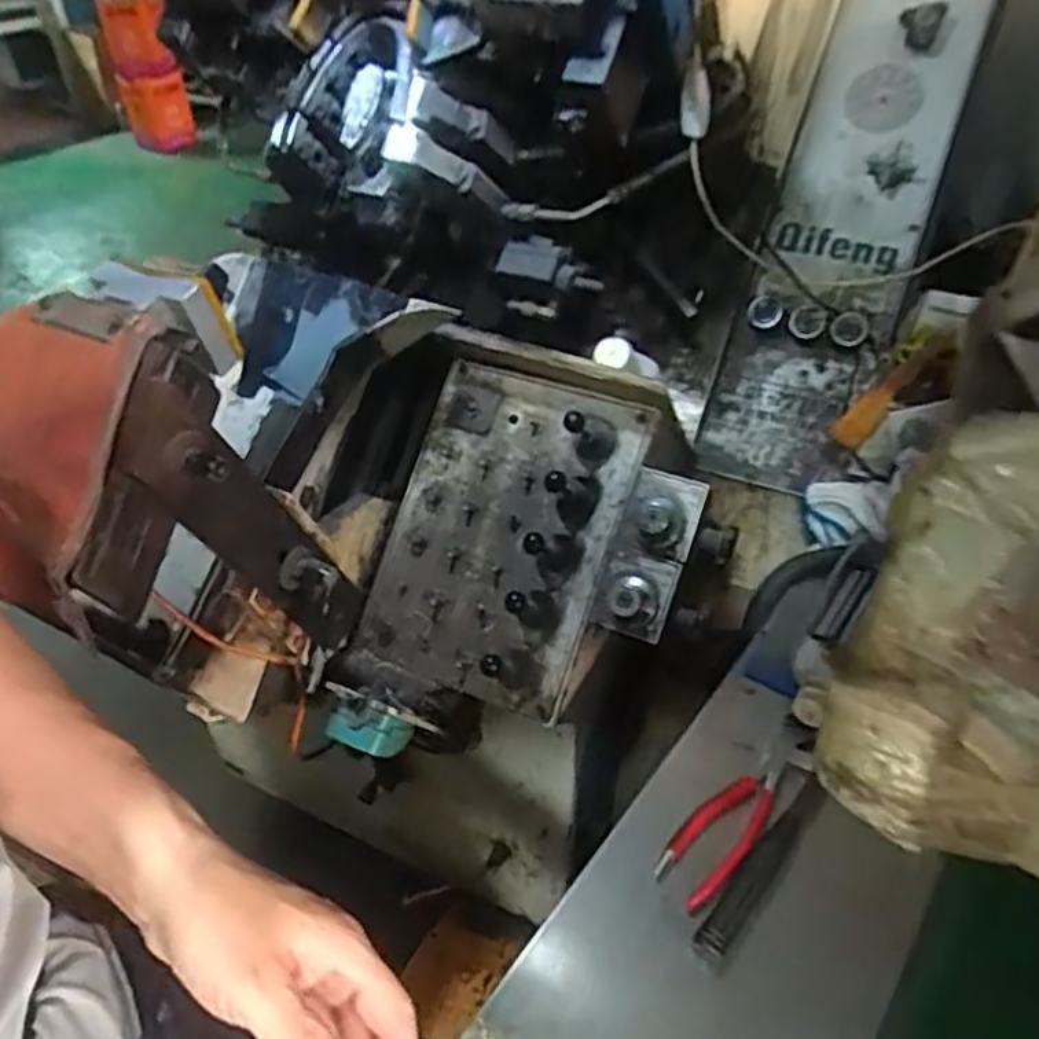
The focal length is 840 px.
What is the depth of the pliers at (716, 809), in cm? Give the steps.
Edge pixels: (785, 728), (692, 914)
Real size across the view ≈ 16.7 cm
Apparent size = sqrt((785 - 692)^2 + (914 - 728)^2) = 208 px
Distance from the camera = focal length * real size / apparent size = 840 * 16.7 / 208 = 67.4 cm
